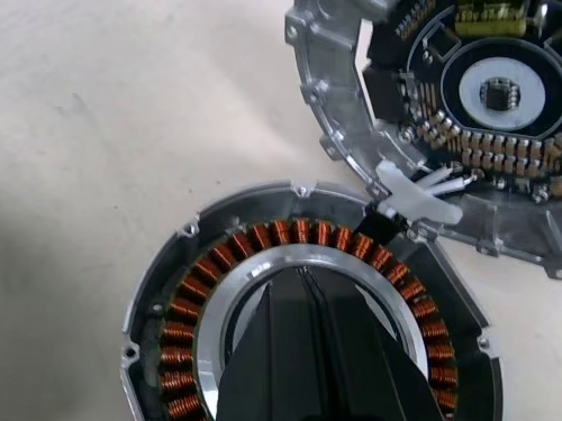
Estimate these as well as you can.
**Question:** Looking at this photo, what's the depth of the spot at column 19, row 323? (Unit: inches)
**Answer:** 4.7 in

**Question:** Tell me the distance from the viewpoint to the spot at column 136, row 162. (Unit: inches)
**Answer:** 6.0 in

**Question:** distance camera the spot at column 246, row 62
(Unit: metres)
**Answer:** 0.190 m

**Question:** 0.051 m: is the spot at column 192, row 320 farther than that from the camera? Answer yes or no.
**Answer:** yes

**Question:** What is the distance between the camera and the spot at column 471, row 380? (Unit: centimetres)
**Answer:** 11.7 cm

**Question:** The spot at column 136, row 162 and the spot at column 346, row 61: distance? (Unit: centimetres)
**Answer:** 8.4 cm

